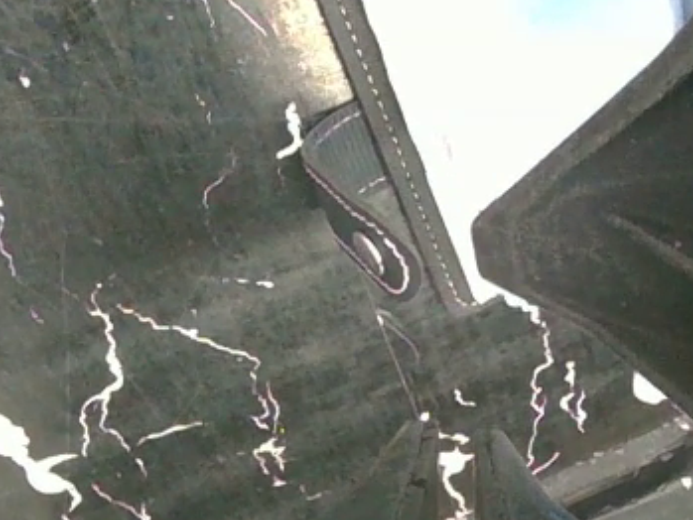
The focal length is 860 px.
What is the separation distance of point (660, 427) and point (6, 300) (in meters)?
0.189

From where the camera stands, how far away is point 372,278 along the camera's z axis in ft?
0.701

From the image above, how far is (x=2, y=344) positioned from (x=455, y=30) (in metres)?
0.123

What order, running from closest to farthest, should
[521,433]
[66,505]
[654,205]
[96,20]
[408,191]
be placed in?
[654,205], [96,20], [408,191], [66,505], [521,433]

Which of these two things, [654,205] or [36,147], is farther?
[36,147]

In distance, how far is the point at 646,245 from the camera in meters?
0.119

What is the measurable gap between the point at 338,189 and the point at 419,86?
0.096ft

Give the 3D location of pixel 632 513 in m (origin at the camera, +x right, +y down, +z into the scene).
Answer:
(0.099, 0.087, 0.280)

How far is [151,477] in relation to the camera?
9.04 inches

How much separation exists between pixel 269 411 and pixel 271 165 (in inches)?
2.68

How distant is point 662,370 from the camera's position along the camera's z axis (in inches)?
4.75

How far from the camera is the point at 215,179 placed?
195mm

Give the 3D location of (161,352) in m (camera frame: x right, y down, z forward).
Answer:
(-0.043, 0.023, 0.213)

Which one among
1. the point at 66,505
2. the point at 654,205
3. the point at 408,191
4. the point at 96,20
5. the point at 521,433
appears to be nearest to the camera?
the point at 654,205

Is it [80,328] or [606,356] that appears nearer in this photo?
[80,328]

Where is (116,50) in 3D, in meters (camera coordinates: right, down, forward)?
(-0.044, -0.040, 0.179)

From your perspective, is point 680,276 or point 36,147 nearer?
point 680,276

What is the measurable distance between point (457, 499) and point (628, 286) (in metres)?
0.147

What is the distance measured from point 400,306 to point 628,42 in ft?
0.274

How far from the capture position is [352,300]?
216 mm

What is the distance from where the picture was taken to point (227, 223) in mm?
200

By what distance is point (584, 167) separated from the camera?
0.405 ft

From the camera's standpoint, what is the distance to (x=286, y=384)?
22.4 cm
